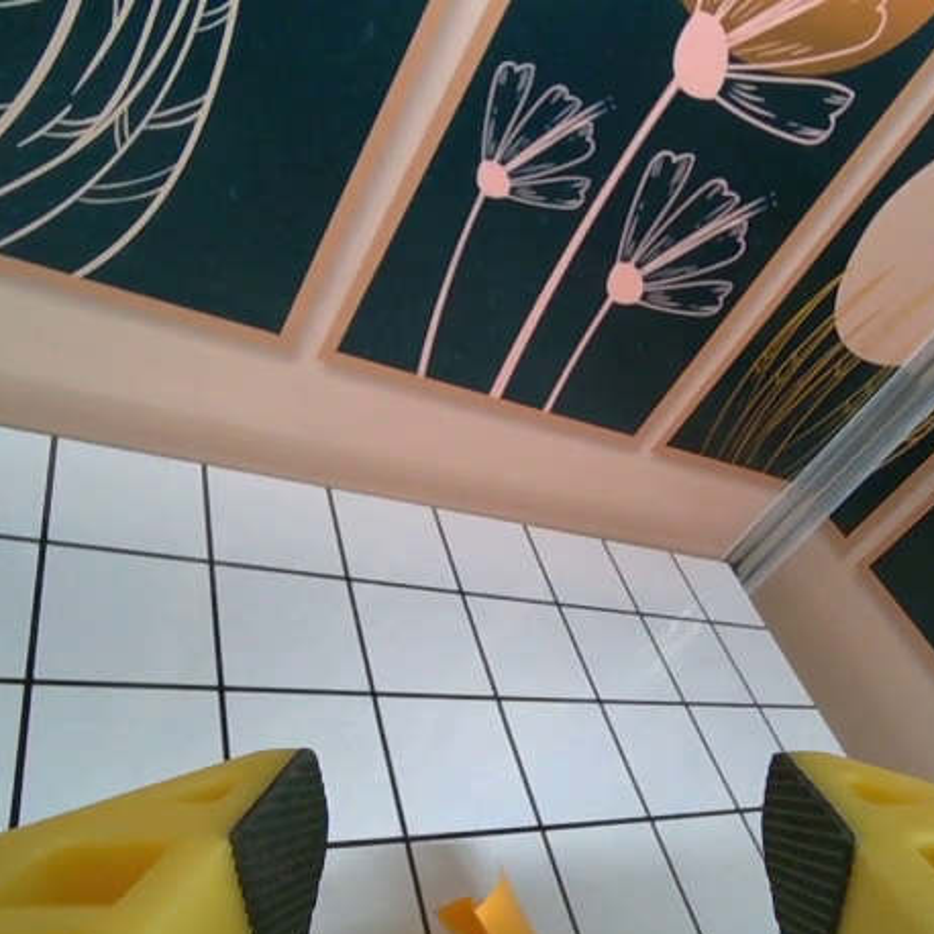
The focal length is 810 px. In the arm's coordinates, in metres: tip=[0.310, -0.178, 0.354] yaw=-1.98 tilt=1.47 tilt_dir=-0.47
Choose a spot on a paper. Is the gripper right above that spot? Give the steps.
Paper: at (476, 926)
Spot straight below the gripper: below the image
Offset right in the image ≈ 0.153 m
Offset up in the image ≈ 0.172 m
Image right, in the arm's axes = (cos(yaw), sin(yaw)) = (cos(-1.98), sin(-1.98)) = (-0.398, -0.917)
Image up, in the arm's axes = (-sin(yaw), cos(yaw)) = (0.917, -0.398)
Move = offset right * image right + offset up * image up = 0.153 * (-0.398, -0.917) + 0.172 * (0.917, -0.398) = (0.097, -0.209) m
Goal = tip + move = (0.310, -0.178) + (0.097, -0.209) = (0.407, -0.387) m
Distance to move = sqrt(0.097^2 + (-0.209)^2) = 0.230 m
Lined up (within 0.02 m)? 0.230 >= 0.02, so no
